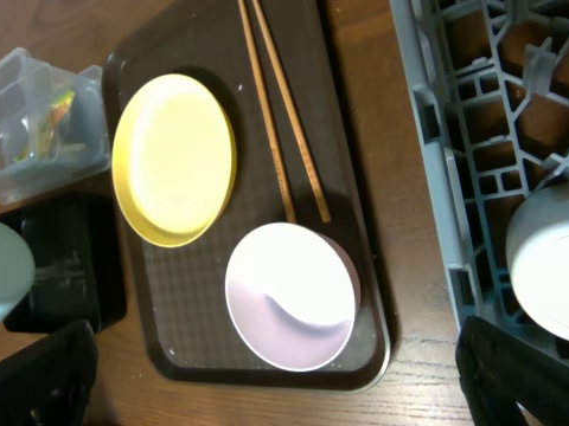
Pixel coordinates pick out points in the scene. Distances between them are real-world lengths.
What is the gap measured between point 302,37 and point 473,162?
0.597 feet

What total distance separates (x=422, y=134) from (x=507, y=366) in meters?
0.144

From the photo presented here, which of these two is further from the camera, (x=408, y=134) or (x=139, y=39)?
(x=139, y=39)

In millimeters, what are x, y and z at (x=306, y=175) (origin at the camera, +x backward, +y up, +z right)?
(-344, 33, 19)

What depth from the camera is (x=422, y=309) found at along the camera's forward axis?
0.302 meters

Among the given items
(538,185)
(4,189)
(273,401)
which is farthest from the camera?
(4,189)

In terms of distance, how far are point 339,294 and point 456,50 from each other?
20.5 cm

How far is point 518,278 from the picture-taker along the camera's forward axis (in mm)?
182

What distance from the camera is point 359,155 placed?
1.057 feet

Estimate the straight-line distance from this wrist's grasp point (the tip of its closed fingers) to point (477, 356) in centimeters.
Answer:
4.9

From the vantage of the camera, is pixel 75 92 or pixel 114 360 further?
pixel 114 360

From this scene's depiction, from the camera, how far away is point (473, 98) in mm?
263

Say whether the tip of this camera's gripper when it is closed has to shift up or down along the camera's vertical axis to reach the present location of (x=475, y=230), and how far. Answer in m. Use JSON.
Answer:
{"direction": "up", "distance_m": 0.023}

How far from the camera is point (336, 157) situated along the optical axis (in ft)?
1.083

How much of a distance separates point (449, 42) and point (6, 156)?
689mm

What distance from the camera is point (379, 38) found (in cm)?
30.9

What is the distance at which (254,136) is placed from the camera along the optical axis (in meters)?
0.371

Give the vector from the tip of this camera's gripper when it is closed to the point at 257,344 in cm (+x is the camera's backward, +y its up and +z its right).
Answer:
(-23.5, -7.9, -1.9)

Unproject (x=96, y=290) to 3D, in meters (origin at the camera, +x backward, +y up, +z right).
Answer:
(-0.454, -0.094, -0.227)

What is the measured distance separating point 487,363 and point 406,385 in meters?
0.254

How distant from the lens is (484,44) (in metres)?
0.264

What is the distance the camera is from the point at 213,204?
39.9cm

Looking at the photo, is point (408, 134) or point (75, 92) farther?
point (75, 92)

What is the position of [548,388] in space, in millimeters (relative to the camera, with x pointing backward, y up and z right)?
(-68, -30, 45)

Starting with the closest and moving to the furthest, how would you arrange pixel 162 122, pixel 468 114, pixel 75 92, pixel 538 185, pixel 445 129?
pixel 445 129 → pixel 538 185 → pixel 468 114 → pixel 162 122 → pixel 75 92

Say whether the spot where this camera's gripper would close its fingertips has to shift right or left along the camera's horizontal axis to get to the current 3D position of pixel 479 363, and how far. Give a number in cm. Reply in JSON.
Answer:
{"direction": "right", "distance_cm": 4.8}

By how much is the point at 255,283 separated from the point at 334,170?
0.124 m
